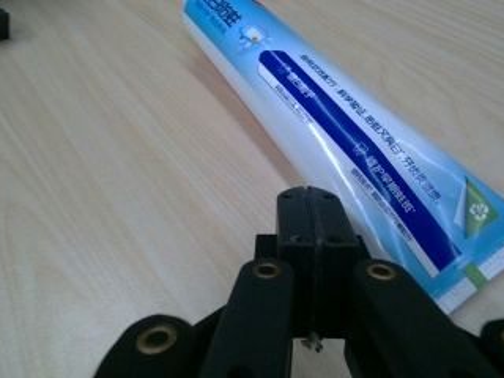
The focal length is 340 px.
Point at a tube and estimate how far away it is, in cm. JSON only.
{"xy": [347, 134], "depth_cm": 12.7}
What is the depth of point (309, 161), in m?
0.13
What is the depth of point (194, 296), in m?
0.13
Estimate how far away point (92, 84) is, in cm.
20.2
